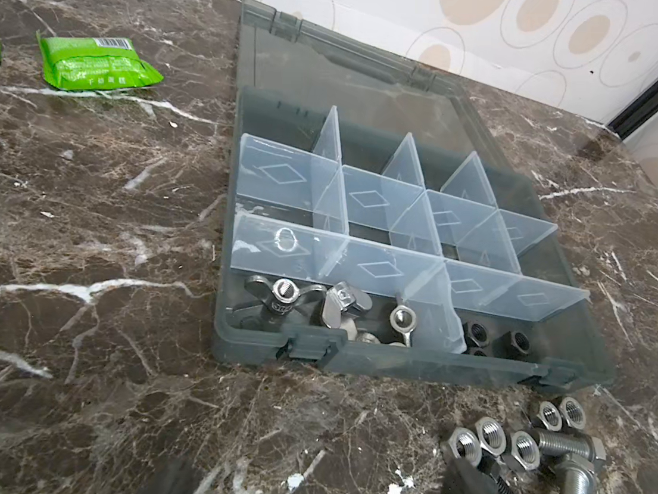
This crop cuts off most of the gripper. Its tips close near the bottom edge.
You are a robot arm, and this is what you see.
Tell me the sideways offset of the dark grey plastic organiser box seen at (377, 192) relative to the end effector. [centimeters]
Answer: 5.2 cm right
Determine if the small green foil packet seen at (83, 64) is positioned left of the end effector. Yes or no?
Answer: yes
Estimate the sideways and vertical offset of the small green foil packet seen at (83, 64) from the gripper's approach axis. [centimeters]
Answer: 17.2 cm left; 7.2 cm up
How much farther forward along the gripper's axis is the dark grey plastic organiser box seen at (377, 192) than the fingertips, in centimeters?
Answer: approximately 24.1 cm
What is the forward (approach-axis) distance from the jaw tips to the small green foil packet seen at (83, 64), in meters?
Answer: approximately 0.272 m
